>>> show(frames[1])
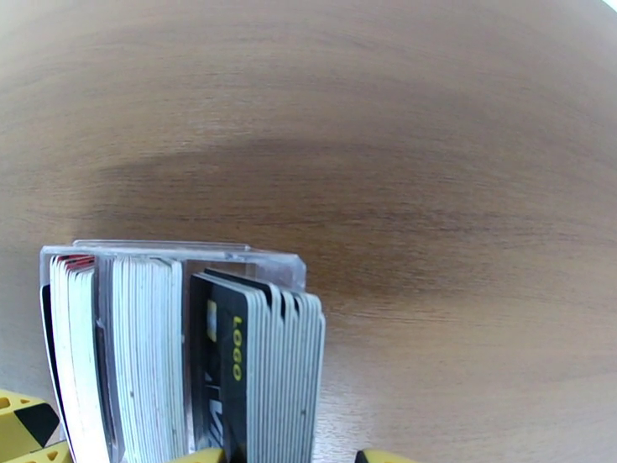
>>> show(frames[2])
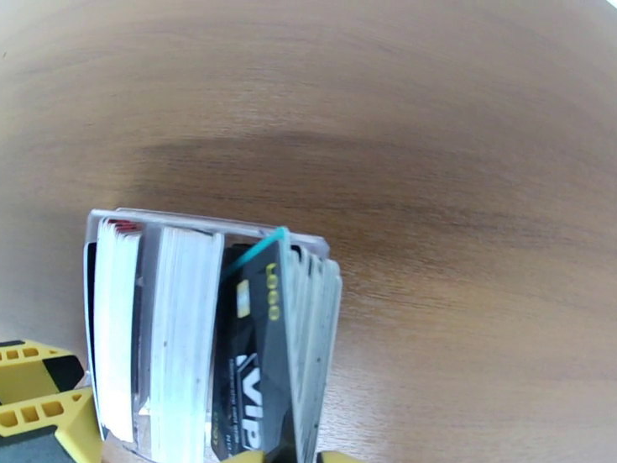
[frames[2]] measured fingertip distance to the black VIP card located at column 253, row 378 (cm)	2.7
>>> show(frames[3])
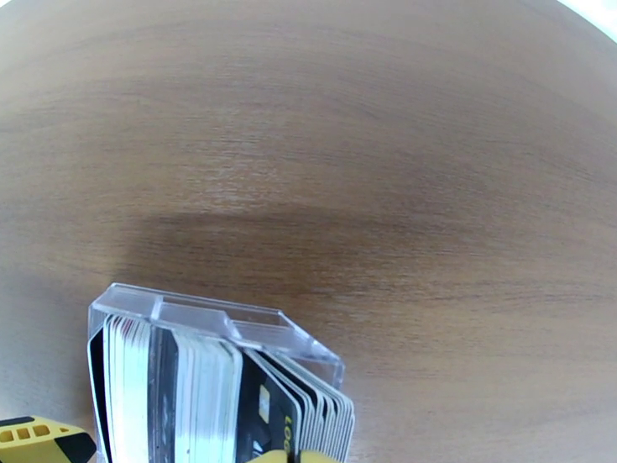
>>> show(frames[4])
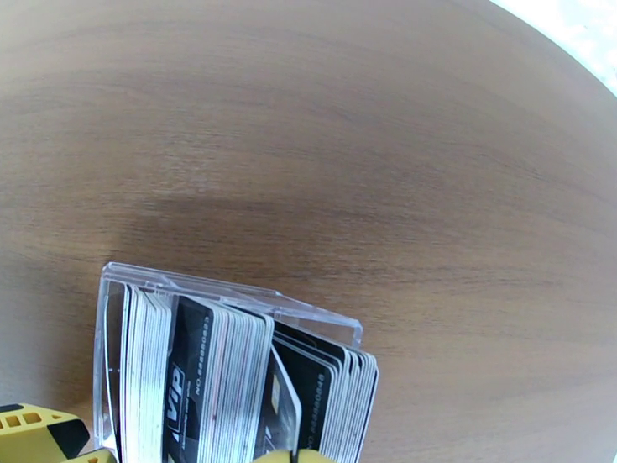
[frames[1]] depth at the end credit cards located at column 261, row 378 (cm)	7.9
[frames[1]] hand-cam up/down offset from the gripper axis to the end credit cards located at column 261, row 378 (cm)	up: 2.8
